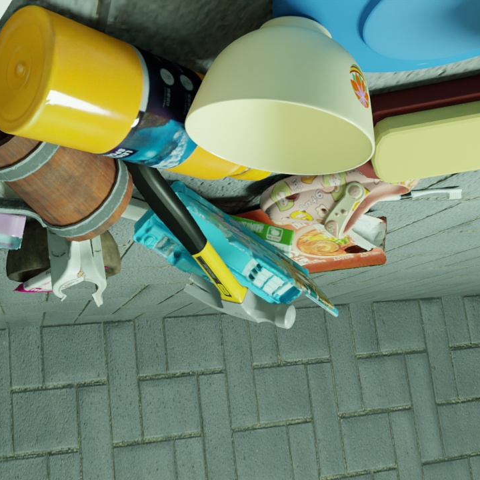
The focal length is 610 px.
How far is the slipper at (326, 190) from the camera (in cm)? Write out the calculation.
Edges: (260, 198), (418, 182)
True size parallel to the image plane ≈ 19.5 cm
Apparent size = √((418 - 260)² + (198 - 182)²) = 159 px
Depth = focal length · true size / apparent size = 610 · 19.5 / 159 = 74.8 cm
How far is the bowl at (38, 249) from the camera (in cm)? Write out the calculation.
Edges: (6, 257), (119, 251)
True size parallel to the image plane ≈ 16.3 cm
Apparent size = √((119 - 6)² + (257 - 251)²) = 113 px
Depth = focal length · true size / apparent size = 610 · 16.3 / 113 = 88.0 cm
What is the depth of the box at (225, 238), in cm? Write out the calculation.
Edges: (180, 200), (337, 309)
True size parallel to the image plane ≈ 23.3 cm
Apparent size = √((337 - 180)² + (309 - 200)²) = 191 px
Depth = focal length · true size / apparent size = 610 · 23.3 / 191 = 74.4 cm
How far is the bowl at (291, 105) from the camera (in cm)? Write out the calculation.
Edges: (185, 118), (373, 118)
True size parallel to the image plane ≈ 11.9 cm
Apparent size = 373 - 185 = 188 px
Depth = focal length · true size / apparent size = 610 · 11.9 / 188 = 38.6 cm
